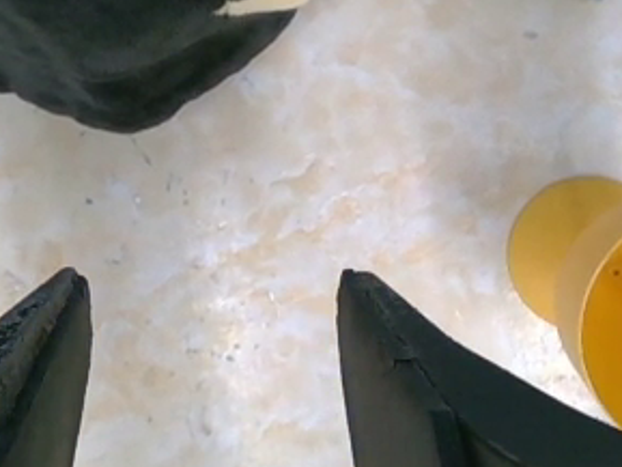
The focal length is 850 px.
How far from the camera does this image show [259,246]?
431 mm

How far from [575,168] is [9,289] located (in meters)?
0.296

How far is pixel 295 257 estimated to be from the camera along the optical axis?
1.413 ft

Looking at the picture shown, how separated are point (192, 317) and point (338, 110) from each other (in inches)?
5.11

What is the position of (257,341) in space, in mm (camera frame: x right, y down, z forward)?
(-28, 55, 437)

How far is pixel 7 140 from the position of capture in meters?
0.433

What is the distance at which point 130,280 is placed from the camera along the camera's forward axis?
0.438 meters

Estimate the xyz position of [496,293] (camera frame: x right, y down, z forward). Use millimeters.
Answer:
(90, 29, 426)

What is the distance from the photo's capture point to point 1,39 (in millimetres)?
339

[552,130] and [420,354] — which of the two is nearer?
[420,354]

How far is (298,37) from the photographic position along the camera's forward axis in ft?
1.370

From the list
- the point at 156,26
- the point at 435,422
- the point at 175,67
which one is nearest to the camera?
the point at 435,422

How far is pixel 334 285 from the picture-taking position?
1.414 feet

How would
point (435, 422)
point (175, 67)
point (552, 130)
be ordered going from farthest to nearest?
point (552, 130)
point (175, 67)
point (435, 422)

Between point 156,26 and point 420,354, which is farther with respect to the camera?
point 156,26

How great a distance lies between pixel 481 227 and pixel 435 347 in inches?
12.71

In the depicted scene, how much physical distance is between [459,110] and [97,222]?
0.632 ft

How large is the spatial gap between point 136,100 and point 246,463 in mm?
201

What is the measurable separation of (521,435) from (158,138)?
367 mm

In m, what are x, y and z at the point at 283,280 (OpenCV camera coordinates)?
(-0.015, 0.024, 0.433)

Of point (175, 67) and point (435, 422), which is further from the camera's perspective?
point (175, 67)

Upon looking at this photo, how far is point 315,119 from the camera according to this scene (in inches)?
16.62

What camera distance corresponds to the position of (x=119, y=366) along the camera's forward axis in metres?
0.444
